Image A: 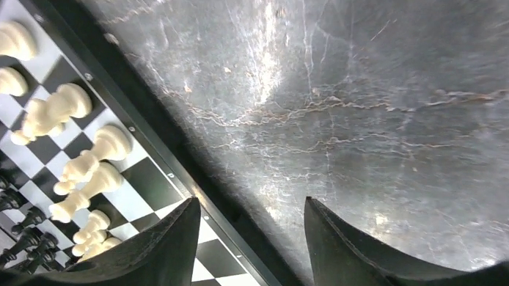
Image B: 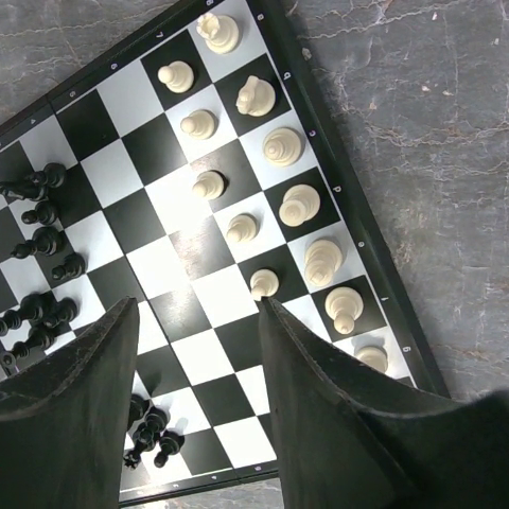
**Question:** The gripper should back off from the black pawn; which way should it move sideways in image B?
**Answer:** right

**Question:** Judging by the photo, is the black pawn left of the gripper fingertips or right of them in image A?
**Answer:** left

